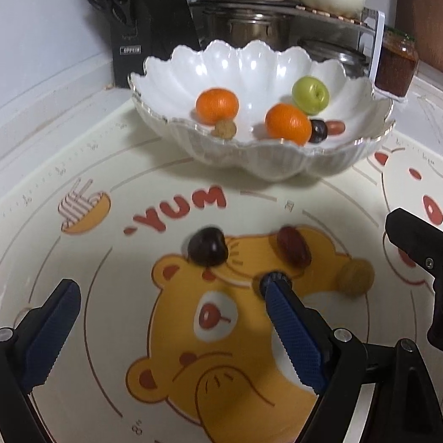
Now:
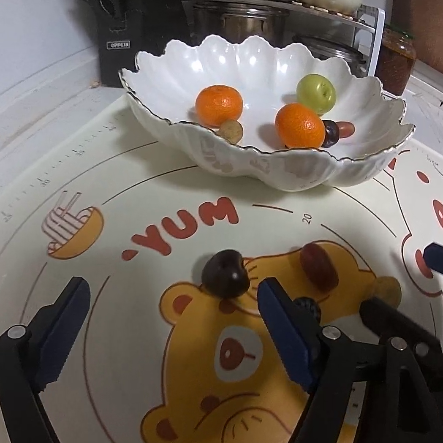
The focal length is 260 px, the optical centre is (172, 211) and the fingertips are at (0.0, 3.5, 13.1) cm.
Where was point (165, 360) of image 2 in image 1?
[152, 319]
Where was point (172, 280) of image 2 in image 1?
[164, 252]
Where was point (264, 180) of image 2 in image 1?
[248, 170]
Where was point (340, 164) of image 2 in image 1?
[310, 154]
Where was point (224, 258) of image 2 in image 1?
[206, 233]
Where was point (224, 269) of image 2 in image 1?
[205, 242]
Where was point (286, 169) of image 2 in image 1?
[260, 159]
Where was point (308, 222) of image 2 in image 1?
[290, 209]
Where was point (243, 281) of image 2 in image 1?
[221, 253]
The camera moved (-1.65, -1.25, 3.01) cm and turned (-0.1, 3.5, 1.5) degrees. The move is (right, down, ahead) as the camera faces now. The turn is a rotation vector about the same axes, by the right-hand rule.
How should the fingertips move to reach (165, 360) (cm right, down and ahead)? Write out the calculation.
Match in image 1: (152, 319)
Lens distortion: too large to triangulate
Estimated depth ≈ 12.4 cm
Right of the camera ≈ -0.4 cm
Down from the camera ≈ 8.0 cm
From the fingertips = (right, down, depth) − fingertips = (-0.4, 8.0, 12.4) − (0.0, 3.5, 13.1) = (-0.4, 4.5, -0.7) cm
Between the fingers? no
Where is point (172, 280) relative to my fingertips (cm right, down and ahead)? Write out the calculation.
Match in image 1: (164, 252)
Lens distortion: small
With the camera's turn undone = (164, 252) rotated by (0.1, -3.5, -1.5) degrees = (149, 252)
Parallax in y = 252 − 280 = -28 px
Pixels from centre = 252 − 211 = 41 px
Depth = (focal length × move down − pixels from centre × move ahead) / parallax = (260 × (-1.25) − 41 × 3.01) / (-28) = (-325 − 123.41) / (-28) = -448.41 / (-28) = 16.0 cm
Right of the camera ≈ 0.0 cm
Down from the camera ≈ 4.4 cm
From the fingertips = (right, down, depth) − fingertips = (0.0, 4.4, 16.0) − (0.0, 3.5, 13.1) = (0.0, 0.9, 2.9) cm
Between the fingers? no
